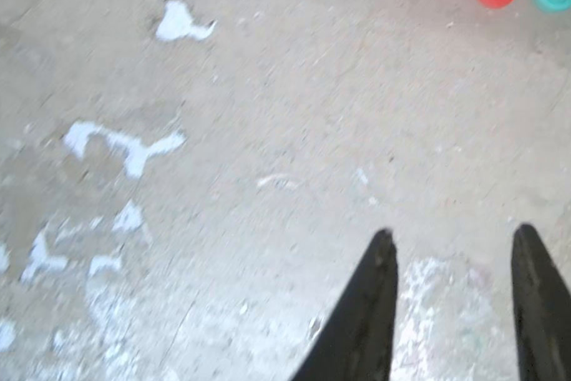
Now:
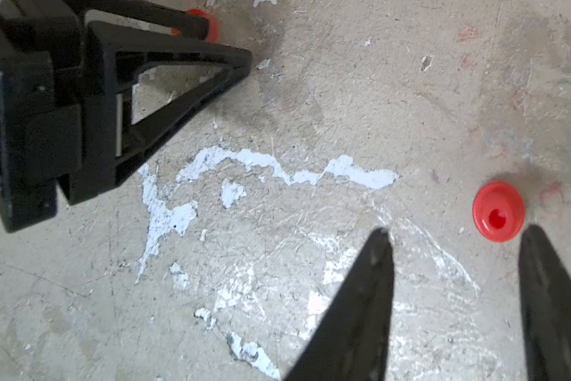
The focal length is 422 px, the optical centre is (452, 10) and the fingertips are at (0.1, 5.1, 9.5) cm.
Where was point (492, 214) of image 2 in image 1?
out of view
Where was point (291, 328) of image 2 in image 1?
out of view
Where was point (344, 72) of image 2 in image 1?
[218, 351]
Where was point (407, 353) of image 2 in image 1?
out of view
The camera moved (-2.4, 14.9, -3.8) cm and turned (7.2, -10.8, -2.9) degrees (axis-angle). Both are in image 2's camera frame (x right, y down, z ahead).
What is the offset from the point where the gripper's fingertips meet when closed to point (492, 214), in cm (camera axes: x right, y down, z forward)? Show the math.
Match in image 1: out of view, so can't triangulate
Depth by eye ≈ 19.2 cm
Right of the camera ≈ 1.8 cm
Down from the camera ≈ 8.6 cm
Offset = (right, down, depth) - fingertips = (1.8, 8.6, 19.2) - (0.1, 5.1, 9.5) = (1.7, 3.5, 9.7) cm
Is that point where the fingertips would close? no
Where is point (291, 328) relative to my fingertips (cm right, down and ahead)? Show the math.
Match in image 1: out of view, so can't triangulate
Depth by eye ≈ 21.6 cm
Right of the camera ≈ -8.3 cm
Down from the camera ≈ 15.2 cm
Offset = (right, down, depth) - fingertips = (-8.3, 15.2, 21.6) - (0.1, 5.1, 9.5) = (-8.4, 10.1, 12.1) cm
Is that point where the fingertips would close? no
